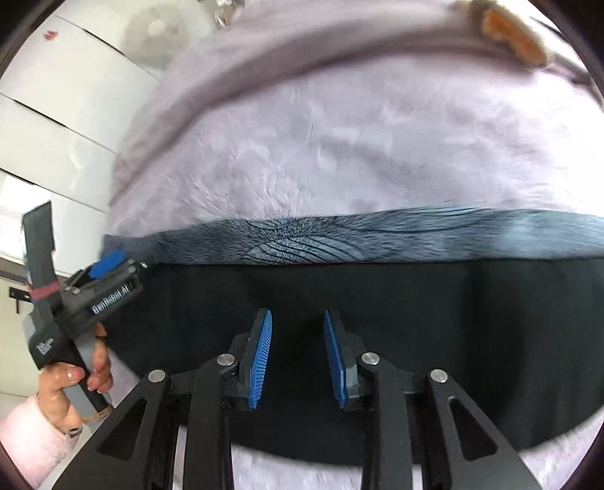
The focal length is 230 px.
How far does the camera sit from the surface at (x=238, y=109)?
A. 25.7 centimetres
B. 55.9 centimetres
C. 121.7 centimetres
A.
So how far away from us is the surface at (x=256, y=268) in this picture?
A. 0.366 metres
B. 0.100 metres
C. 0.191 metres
C.
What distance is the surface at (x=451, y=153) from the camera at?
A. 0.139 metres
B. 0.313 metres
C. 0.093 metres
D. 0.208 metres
A.
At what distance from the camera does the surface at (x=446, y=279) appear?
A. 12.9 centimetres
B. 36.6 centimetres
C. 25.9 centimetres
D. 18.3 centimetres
A.
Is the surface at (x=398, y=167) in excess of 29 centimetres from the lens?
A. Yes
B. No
B.
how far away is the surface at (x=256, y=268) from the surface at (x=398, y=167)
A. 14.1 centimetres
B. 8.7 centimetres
A.
